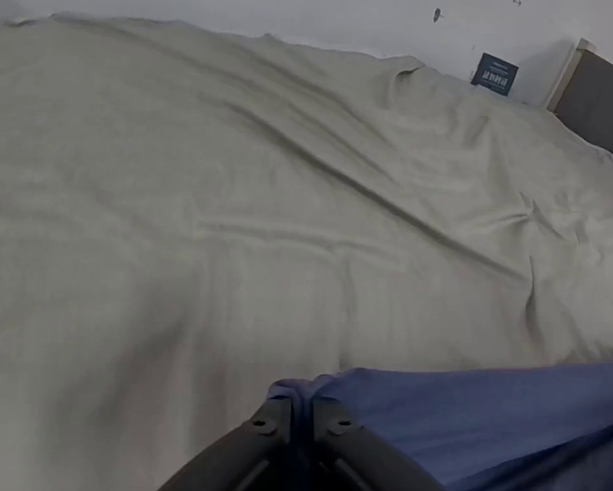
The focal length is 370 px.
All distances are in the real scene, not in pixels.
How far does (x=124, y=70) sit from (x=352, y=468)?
0.602 meters

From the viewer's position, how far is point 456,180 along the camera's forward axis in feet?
1.574

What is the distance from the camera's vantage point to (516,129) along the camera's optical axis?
780 mm

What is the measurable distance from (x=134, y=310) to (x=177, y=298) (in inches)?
1.25

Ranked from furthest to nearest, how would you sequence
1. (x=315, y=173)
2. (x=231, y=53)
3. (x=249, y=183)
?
(x=231, y=53) > (x=315, y=173) > (x=249, y=183)

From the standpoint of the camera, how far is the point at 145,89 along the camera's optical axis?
450 mm

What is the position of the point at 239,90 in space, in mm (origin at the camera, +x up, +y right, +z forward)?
(229, -98, 505)

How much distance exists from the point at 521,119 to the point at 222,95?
0.831 meters

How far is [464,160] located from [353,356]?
41.2 cm

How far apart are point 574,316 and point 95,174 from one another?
1.790 feet

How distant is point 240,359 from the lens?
0.231 metres

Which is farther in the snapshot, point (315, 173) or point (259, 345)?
point (315, 173)

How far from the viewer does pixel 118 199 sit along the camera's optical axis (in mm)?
295

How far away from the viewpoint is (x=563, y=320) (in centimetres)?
34.6

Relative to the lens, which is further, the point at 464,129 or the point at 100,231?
the point at 464,129

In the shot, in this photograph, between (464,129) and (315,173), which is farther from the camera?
(464,129)

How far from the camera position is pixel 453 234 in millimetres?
382

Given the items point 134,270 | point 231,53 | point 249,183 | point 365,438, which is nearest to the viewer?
point 365,438

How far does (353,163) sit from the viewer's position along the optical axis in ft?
1.404

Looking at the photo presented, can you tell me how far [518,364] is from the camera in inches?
11.38

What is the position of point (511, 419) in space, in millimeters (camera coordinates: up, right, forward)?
(-90, 106, 157)

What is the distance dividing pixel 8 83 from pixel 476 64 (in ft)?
4.237

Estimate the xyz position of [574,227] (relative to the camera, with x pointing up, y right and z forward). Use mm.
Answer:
(28, 444, 504)
